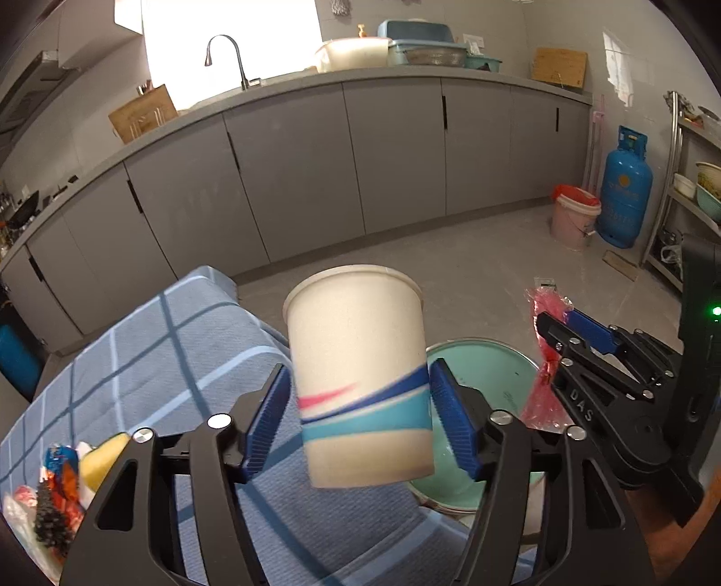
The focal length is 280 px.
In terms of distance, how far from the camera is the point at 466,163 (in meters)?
1.088

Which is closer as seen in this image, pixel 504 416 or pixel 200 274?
pixel 504 416

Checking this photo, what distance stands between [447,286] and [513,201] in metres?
0.768

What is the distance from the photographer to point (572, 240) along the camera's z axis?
1026mm

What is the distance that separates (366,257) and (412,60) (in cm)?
90.4

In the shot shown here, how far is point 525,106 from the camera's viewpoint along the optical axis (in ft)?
3.085

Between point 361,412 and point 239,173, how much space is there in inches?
39.61

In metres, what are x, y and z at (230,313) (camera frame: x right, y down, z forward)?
(-0.147, 0.020, 0.299)

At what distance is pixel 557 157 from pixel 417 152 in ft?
3.233

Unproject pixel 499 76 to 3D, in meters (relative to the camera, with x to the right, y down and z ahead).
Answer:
(0.628, -0.970, 0.818)

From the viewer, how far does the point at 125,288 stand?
0.945 m

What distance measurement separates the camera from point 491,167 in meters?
1.128

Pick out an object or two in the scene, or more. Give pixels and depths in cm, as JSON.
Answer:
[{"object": "blue checked cloth", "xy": [149, 360], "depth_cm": 25.2}, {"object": "paper cup", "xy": [358, 374], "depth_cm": 9.4}]

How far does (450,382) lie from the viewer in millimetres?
92

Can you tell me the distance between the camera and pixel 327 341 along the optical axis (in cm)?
10.3

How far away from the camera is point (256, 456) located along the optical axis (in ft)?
0.217

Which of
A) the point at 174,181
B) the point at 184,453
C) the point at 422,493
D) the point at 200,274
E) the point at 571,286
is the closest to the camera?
the point at 184,453

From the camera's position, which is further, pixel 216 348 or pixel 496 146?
pixel 496 146
